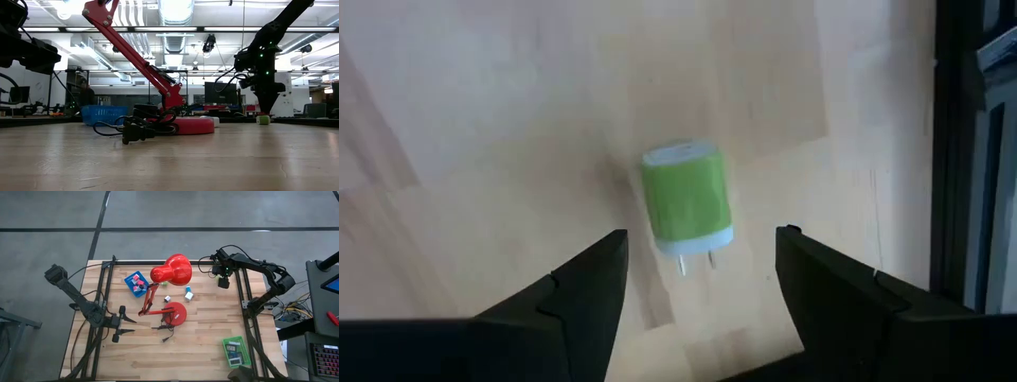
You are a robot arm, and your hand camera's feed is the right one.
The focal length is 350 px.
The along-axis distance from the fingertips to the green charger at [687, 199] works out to 23 millimeters.
